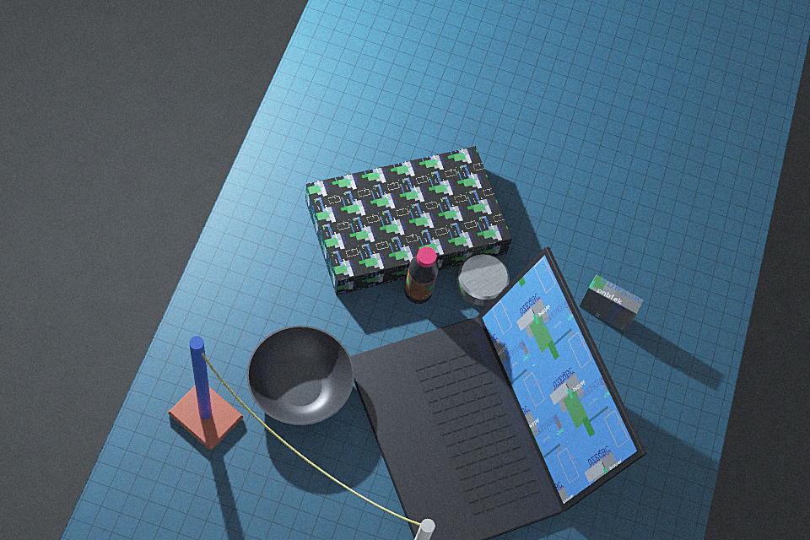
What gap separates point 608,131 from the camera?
225.9 cm

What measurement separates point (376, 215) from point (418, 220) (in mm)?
70

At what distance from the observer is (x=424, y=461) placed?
6.346ft

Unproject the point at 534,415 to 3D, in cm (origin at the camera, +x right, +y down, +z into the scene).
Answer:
(20.2, 22.6, 195.6)

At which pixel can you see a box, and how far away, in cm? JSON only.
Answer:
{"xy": [405, 218], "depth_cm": 207.4}

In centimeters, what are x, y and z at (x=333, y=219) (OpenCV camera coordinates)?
(-11.7, -8.2, 206.0)

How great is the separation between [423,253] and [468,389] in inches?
9.02

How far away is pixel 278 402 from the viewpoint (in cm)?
196.2

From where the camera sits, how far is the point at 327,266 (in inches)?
81.50

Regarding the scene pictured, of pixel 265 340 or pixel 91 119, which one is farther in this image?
pixel 91 119

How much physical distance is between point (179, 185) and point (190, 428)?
4.050 ft

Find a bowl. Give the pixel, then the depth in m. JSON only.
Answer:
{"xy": [300, 375], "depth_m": 1.987}

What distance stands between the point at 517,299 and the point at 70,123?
5.131 feet

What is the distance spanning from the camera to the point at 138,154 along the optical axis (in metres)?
3.076

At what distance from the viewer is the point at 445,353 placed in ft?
6.623

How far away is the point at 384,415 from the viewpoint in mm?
1962

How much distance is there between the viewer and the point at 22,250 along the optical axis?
2930 mm

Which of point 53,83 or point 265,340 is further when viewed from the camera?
point 53,83

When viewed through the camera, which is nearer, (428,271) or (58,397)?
(428,271)
